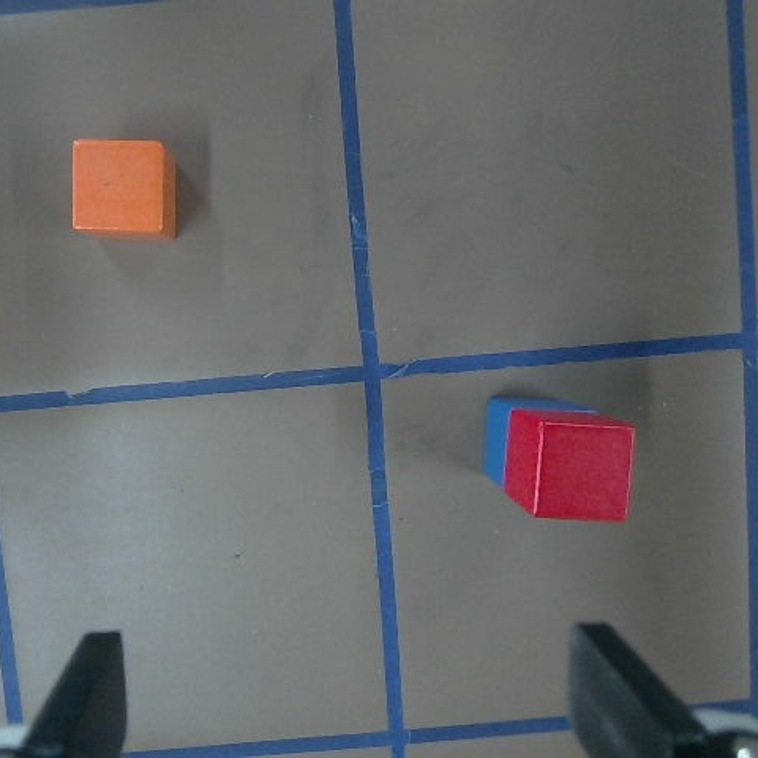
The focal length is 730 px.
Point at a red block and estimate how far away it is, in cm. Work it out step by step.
Position in the image: (570, 458)
Endpoints: (508, 461), (631, 469)
Size in pixels = √((631 - 508)² + (469 - 461)²) = 123 px
Real size ≈ 6.2 cm
Depth = focal length × real size / size in pixels = 730 × 6.2 / 123 = 36.8 cm
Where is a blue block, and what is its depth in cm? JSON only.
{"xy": [499, 406], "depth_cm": 43.7}
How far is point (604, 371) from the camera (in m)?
0.46
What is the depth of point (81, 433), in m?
0.46
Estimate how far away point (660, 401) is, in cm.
45.9
